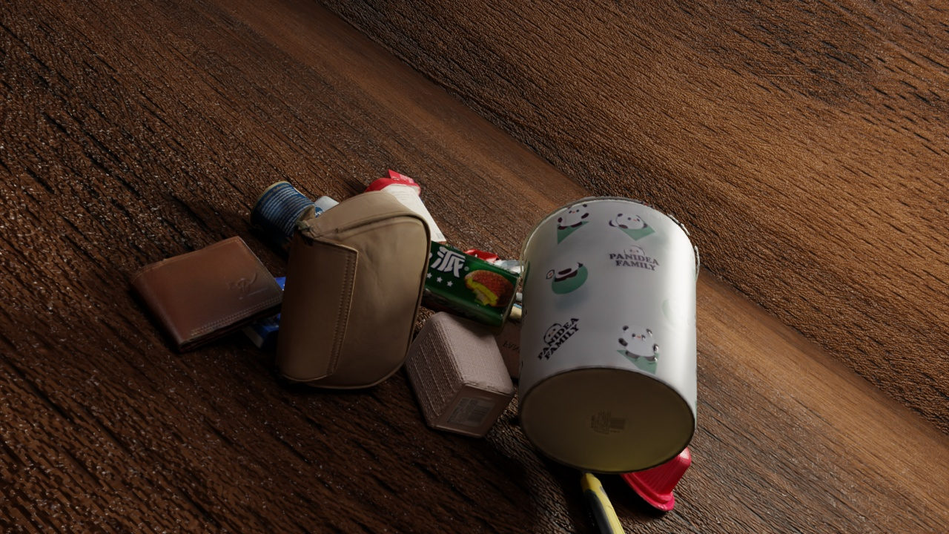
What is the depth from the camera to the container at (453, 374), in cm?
78.0
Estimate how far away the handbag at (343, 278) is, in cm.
68.8
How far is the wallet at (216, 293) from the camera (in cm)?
67.8
